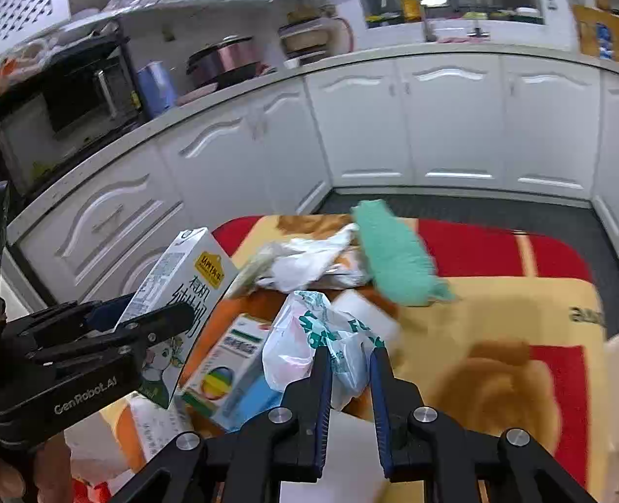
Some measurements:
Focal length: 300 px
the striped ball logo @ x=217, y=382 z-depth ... 9 inches
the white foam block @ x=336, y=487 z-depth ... 5 inches
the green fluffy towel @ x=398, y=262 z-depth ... 10 inches
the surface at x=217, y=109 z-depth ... 36 inches
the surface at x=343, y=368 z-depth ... 4 inches
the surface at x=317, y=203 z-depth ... 60 inches
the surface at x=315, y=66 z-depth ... 49 inches
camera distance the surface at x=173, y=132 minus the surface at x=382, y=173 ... -28 inches
